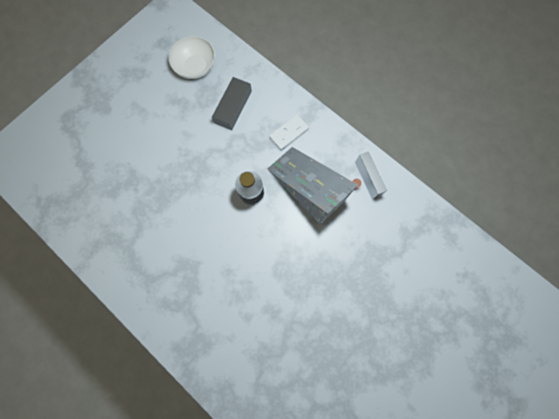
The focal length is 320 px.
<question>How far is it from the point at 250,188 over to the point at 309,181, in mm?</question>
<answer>128</answer>
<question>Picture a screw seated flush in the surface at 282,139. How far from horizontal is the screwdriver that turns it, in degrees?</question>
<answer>89</answer>
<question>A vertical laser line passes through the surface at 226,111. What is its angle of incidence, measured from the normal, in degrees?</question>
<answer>0</answer>
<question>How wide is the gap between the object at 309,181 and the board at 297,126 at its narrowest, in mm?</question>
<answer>7</answer>
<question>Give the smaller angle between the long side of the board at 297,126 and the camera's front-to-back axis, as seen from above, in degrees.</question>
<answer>52</answer>
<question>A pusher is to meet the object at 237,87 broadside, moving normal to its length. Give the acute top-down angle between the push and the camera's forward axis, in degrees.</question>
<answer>66</answer>
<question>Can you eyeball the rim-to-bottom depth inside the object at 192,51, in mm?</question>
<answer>32</answer>
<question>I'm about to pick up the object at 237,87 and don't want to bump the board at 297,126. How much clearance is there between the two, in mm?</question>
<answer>91</answer>
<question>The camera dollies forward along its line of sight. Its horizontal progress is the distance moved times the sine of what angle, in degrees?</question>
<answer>12</answer>
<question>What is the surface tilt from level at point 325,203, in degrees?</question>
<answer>34</answer>
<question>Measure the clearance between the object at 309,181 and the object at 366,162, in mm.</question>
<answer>56</answer>
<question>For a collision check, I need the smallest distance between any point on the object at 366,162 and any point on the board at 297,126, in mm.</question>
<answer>135</answer>
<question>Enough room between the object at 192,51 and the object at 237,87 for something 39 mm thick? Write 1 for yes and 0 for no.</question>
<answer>1</answer>
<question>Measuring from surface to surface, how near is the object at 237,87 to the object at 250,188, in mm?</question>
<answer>138</answer>
